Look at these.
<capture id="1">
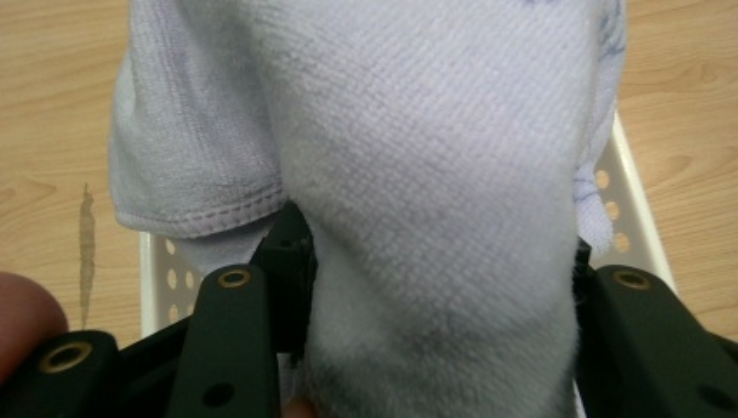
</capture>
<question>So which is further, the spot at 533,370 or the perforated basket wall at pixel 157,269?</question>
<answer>The perforated basket wall at pixel 157,269</answer>
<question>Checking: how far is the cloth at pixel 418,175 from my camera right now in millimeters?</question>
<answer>Approx. 64 millimeters</answer>
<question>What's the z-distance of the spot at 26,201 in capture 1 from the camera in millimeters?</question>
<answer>Approx. 234 millimeters</answer>
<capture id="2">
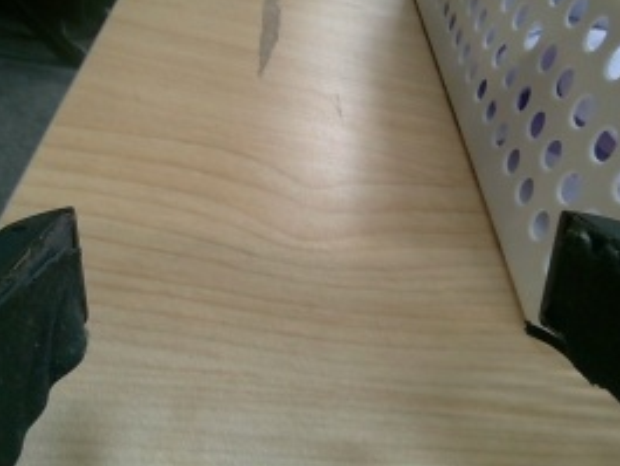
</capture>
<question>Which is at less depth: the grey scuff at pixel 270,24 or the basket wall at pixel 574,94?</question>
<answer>The basket wall</answer>
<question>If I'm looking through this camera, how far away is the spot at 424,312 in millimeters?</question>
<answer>Approx. 169 millimeters</answer>
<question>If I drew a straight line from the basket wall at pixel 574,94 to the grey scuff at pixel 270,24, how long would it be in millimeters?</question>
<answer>Approx. 158 millimeters</answer>
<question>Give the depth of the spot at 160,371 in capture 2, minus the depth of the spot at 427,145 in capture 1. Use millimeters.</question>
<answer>69 millimeters</answer>
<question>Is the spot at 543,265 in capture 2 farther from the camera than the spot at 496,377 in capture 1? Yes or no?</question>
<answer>Yes</answer>
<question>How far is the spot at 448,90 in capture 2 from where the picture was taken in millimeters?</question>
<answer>Approx. 258 millimeters</answer>
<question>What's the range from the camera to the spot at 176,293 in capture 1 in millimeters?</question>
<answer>Approx. 163 millimeters</answer>
